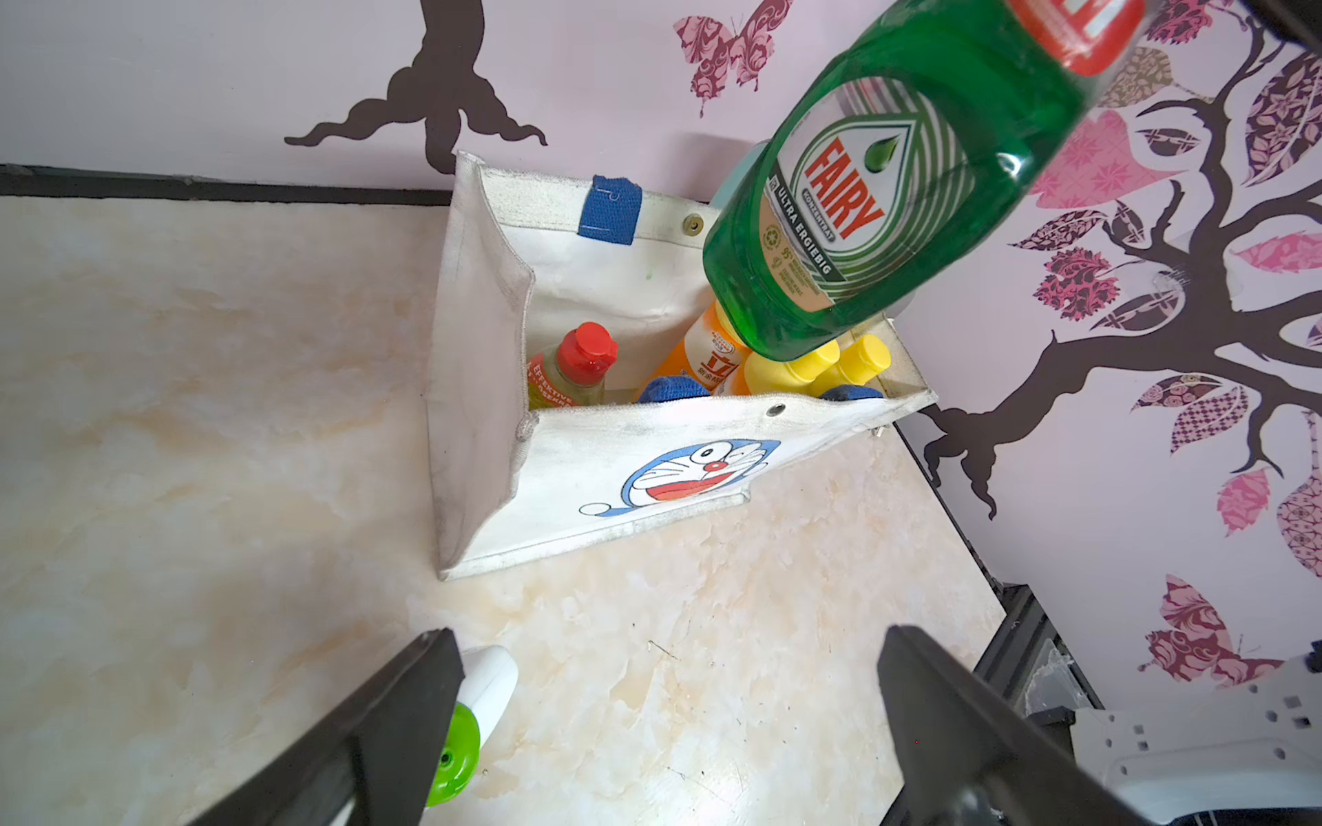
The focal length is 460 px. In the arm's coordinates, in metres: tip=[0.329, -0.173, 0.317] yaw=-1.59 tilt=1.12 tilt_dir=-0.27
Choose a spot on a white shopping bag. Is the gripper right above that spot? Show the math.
White shopping bag: at (558, 480)
Spot straight below the gripper: (509, 696)
Offset right in the picture ≈ 0.004 m
Offset up in the picture ≈ 0.091 m
Picture right, in the arm's axes = (cos(yaw), sin(yaw)) = (cos(-1.59), sin(-1.59)) = (-0.019, -1.000)
Picture up, in the arm's axes = (-sin(yaw), cos(yaw)) = (1.000, -0.019)
Move = offset right × picture right + offset up × picture up = 0.004 × (-0.019, -1.000) + 0.091 × (1.000, -0.019) = (0.091, -0.006) m
Goal = tip + move = (0.329, -0.173) + (0.091, -0.006) = (0.420, -0.179) m
Distance to move = √(0.091² + (-0.006)²) = 0.091 m
Lined up (within 0.02 m)? 0.091 ≥ 0.02, so no
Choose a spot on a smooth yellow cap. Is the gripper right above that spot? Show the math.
Smooth yellow cap: at (865, 359)
Spot straight below the gripper: (509, 696)
Offset right in the picture ≈ 0.195 m
Offset up in the picture ≈ 0.190 m
Picture right, in the arm's axes = (cos(yaw), sin(yaw)) = (cos(-1.59), sin(-1.59)) = (-0.019, -1.000)
Picture up, in the arm's axes = (-sin(yaw), cos(yaw)) = (1.000, -0.019)
Move = offset right × picture right + offset up × picture up = 0.195 × (-0.019, -1.000) + 0.190 × (1.000, -0.019) = (0.186, -0.199) m
Goal = tip + move = (0.329, -0.173) + (0.186, -0.199) = (0.515, -0.372) m
Distance to move = √(0.186² + (-0.199)²) = 0.272 m
Lined up (within 0.02 m)? 0.272 ≥ 0.02, so no
